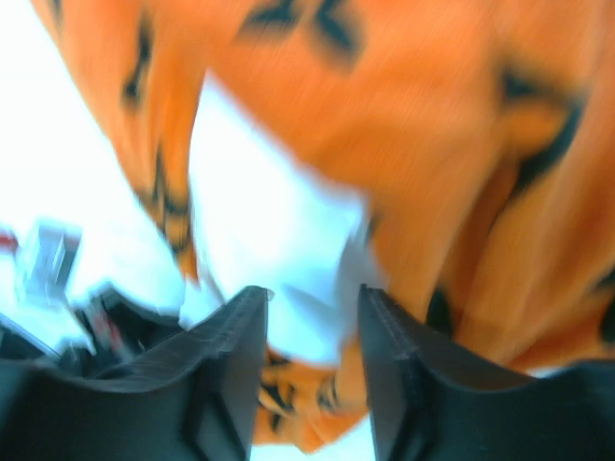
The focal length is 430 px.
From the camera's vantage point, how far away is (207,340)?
9.2 centimetres

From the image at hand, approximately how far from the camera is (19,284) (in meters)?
0.245

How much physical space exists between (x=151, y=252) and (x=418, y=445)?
0.388 meters

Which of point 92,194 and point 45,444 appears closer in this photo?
point 45,444

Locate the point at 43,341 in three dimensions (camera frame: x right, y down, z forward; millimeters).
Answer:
(-303, 128, 484)

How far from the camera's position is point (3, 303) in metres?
0.503

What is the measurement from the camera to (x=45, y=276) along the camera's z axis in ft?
0.820

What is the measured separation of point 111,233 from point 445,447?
1.424 ft

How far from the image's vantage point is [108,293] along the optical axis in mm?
281

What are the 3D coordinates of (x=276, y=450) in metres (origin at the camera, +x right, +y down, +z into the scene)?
(-0.029, 0.204, 0.388)

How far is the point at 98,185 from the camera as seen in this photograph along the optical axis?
430 millimetres

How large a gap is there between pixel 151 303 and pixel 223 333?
0.357 m

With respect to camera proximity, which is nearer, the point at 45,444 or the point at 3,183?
the point at 45,444

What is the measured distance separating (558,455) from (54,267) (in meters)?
0.278

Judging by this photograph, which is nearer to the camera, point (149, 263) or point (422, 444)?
point (422, 444)

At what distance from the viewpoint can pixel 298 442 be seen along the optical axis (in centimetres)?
35.6

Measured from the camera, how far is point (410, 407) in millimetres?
70

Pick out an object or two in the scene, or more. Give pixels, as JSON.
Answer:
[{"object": "white pillow", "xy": [273, 239]}]
